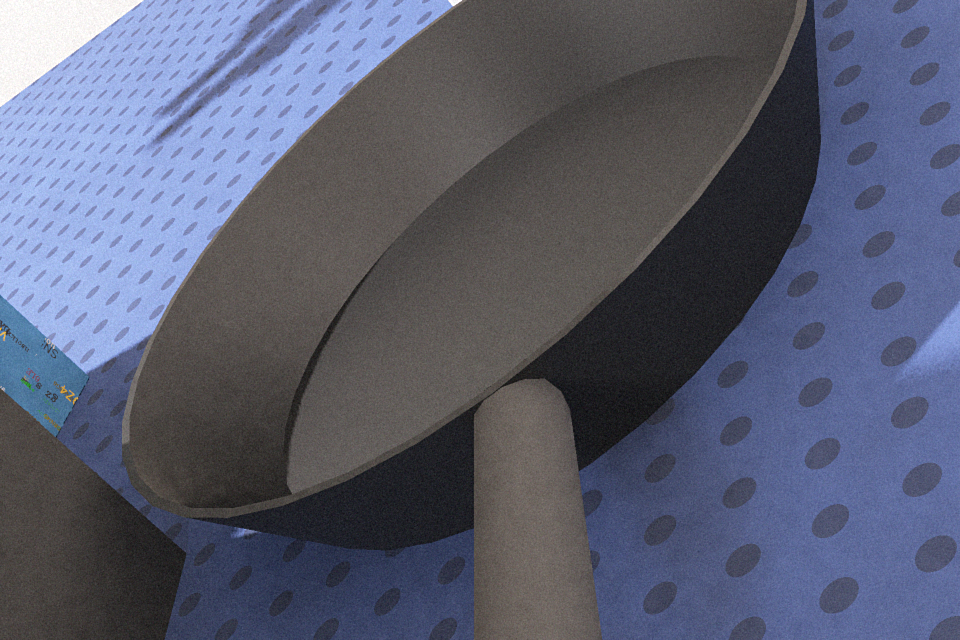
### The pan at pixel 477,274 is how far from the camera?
approximately 51.4 centimetres

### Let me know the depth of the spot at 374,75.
approximately 57.9 centimetres

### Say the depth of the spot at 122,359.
approximately 67.7 centimetres

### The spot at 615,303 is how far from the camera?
approximately 37.0 centimetres

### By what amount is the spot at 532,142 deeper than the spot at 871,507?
approximately 22.2 centimetres

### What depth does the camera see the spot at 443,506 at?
approximately 40.7 centimetres

